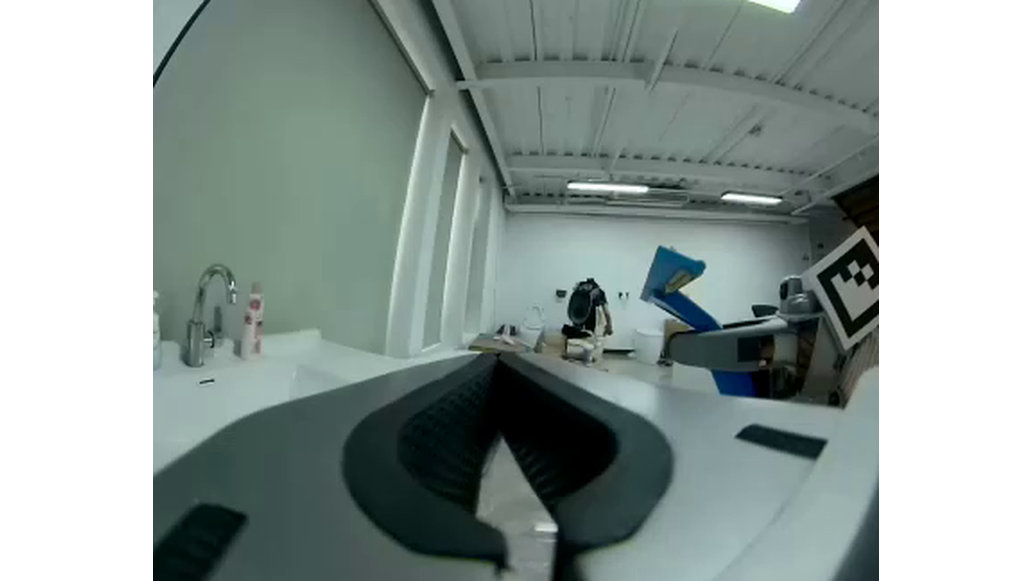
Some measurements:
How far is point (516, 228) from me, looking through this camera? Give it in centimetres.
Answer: I'd estimate 433 cm.
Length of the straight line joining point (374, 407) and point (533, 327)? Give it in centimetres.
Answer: Roughly 399 cm.
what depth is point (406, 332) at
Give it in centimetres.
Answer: Looks like 168 cm.
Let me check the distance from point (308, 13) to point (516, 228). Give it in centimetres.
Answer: 389 cm or so.
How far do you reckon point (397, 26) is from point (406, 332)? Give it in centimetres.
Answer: Best guess: 193 cm.
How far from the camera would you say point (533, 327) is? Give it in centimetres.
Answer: I'd estimate 402 cm.
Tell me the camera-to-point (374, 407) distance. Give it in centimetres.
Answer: Around 7 cm.
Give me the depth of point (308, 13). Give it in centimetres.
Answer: I'd estimate 53 cm.
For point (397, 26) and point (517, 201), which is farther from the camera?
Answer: Point (517, 201) is further away.
